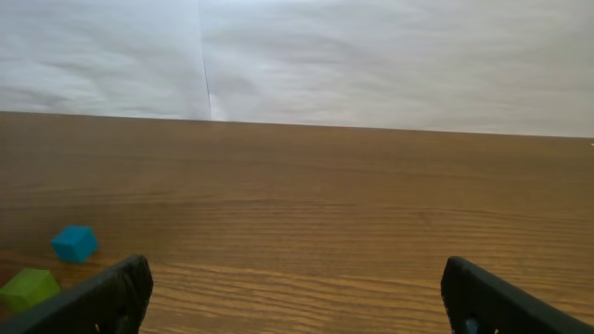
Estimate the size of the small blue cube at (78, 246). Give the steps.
True size ≈ 4.0 cm
Endpoints: (61, 230), (89, 257)
Size in pixels = √((89 - 61)² + (257 - 230)²) = 39 px
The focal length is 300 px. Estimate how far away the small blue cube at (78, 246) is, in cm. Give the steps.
Distance = focal length × true size / size in pixels = 300 × 4.0 / 39 = 30.8 cm
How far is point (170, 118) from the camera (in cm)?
65.8
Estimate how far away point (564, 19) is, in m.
0.490
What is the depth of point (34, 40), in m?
0.596
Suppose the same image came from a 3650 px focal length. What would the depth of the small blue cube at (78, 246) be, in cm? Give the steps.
Distance = focal length × true size / size in pixels = 3650 × 4.0 / 39 = 374.4 cm
